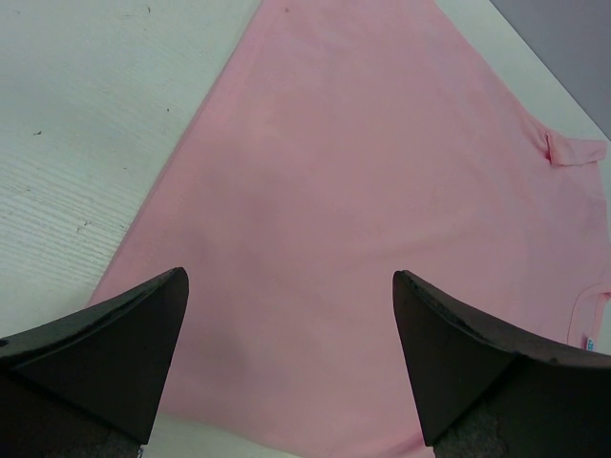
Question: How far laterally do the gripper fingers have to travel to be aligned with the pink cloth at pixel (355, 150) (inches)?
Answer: right: 1.8 inches

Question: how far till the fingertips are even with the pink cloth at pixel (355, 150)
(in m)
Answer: 0.179 metres

